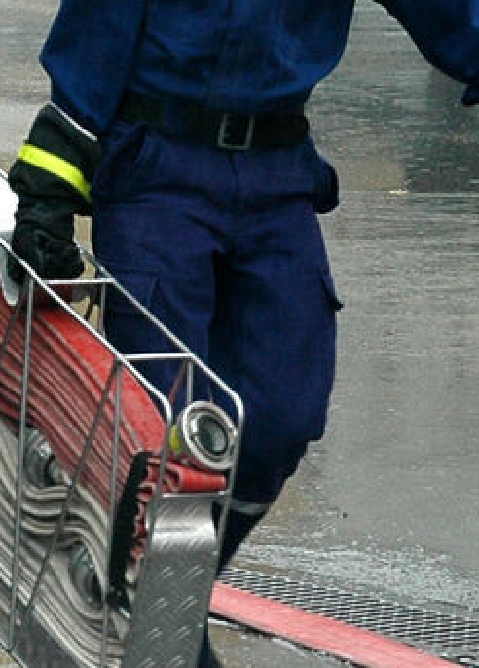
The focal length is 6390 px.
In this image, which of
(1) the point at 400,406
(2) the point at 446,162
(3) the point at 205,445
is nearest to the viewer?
(3) the point at 205,445

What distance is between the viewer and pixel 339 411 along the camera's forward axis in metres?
14.5

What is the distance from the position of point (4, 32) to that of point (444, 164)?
7146mm

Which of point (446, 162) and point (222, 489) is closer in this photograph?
point (222, 489)

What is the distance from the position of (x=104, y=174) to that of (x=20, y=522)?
0.71 m

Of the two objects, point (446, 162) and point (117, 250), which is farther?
point (446, 162)

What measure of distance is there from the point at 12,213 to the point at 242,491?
1.86 feet

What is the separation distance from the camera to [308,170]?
966 cm

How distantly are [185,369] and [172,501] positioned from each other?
415 millimetres

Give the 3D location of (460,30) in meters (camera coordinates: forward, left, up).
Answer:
(9.82, -0.34, 0.47)

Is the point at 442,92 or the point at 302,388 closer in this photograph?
the point at 302,388

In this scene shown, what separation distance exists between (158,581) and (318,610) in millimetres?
3074

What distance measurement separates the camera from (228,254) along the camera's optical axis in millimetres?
9579

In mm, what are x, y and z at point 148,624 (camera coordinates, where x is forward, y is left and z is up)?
(8381, 119, -380)

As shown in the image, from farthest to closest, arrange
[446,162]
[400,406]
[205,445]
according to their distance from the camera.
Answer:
[446,162] → [400,406] → [205,445]

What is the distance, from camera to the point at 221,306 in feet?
31.9

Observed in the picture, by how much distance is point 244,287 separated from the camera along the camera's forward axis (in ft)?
31.6

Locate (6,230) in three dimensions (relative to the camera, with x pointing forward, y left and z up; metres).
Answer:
(9.36, 0.34, 0.15)

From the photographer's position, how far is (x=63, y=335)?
9052 millimetres

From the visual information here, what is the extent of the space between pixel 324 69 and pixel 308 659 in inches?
51.3

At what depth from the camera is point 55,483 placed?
9.05 meters

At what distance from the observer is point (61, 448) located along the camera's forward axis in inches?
352

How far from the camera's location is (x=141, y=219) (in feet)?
31.1
